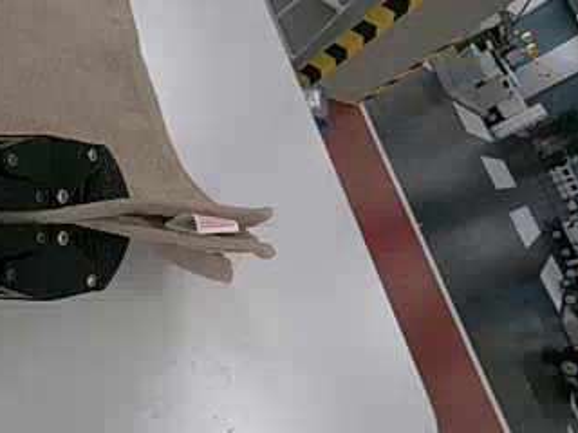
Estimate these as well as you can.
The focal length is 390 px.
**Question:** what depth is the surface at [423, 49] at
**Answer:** 248.6 cm.

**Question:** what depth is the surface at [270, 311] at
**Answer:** 32.1 cm.

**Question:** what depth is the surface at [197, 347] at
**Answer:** 26.0 cm.

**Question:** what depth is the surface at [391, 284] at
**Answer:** 249.4 cm.

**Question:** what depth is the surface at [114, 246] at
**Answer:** 18.8 cm.

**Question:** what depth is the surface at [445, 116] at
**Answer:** 546.0 cm.

